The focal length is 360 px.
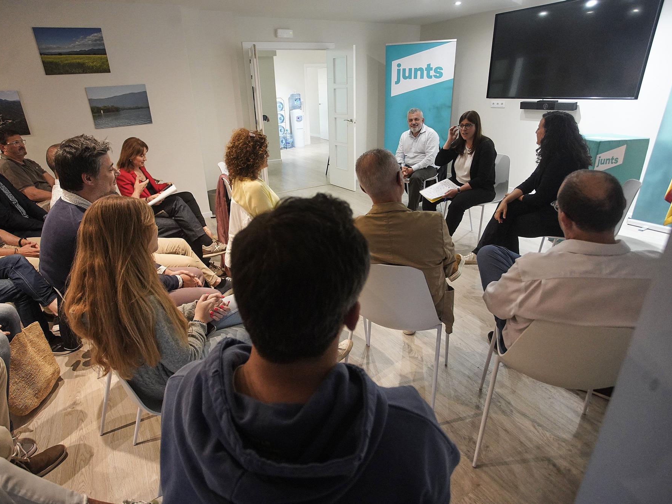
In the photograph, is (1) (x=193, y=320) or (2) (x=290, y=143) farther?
(2) (x=290, y=143)

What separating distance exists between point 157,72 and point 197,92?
62 cm

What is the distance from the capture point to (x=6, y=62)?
3.44 m

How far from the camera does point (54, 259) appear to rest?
1751 millimetres

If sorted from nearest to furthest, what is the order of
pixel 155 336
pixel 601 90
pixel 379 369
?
pixel 155 336, pixel 379 369, pixel 601 90

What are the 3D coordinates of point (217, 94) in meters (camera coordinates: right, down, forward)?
(-1.65, -2.18, 4.97)

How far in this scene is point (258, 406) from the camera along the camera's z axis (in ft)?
1.72

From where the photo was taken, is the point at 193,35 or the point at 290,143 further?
the point at 290,143

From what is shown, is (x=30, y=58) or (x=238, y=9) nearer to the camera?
(x=30, y=58)

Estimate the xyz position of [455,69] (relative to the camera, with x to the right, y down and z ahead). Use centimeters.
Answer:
(199, -304, 618)

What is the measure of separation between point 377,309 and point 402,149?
3.35 meters

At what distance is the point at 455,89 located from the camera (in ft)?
20.6

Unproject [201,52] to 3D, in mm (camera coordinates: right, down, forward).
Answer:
(-1752, -2583, 4648)

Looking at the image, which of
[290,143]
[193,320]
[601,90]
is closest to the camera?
[193,320]

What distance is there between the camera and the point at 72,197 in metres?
1.79

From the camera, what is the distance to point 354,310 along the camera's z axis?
64 centimetres

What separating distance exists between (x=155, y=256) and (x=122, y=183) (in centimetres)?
96

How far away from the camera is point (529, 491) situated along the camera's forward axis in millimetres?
1530

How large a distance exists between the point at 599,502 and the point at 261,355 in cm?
72

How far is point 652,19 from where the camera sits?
149 inches

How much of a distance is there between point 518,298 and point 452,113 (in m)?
5.80

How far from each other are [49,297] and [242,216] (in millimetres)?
1352

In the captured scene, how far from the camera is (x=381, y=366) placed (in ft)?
7.40
